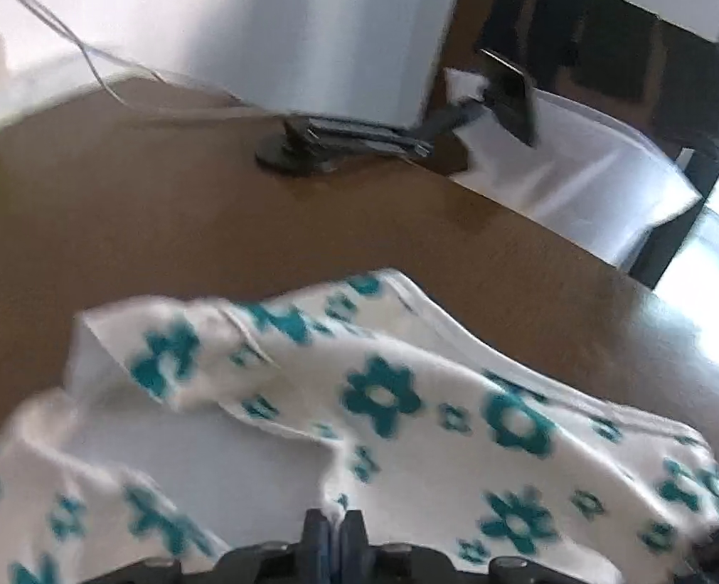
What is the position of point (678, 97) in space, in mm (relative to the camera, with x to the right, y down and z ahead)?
(422, -281, 579)

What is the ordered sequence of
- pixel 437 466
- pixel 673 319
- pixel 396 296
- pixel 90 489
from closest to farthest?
pixel 90 489 → pixel 437 466 → pixel 396 296 → pixel 673 319

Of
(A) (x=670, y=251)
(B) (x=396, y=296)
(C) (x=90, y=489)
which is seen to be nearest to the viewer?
(C) (x=90, y=489)

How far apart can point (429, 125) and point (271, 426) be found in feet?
1.006

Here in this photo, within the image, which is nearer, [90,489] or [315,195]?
[90,489]

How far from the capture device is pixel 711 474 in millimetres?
191

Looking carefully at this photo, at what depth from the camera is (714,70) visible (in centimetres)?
54.9

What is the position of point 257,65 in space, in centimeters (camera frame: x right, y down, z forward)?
(-14.8, -35.5, 75.0)

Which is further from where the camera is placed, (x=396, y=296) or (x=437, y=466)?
(x=396, y=296)

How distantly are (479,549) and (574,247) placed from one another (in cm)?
24.7

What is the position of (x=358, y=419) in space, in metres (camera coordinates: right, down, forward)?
(0.000, 0.047, 0.192)

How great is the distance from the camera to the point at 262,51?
29.22 inches

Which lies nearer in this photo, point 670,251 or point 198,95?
point 198,95

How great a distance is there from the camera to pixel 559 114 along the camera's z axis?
0.551 meters

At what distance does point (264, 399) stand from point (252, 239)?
0.121 m

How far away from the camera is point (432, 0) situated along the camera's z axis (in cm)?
100.3

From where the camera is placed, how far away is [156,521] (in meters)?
0.140

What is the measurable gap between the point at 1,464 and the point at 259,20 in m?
0.723

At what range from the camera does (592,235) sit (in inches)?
23.40

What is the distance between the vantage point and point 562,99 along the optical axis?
560 millimetres

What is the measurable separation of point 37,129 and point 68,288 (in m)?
0.237

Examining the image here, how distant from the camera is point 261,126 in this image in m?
0.411

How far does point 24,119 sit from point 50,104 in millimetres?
34
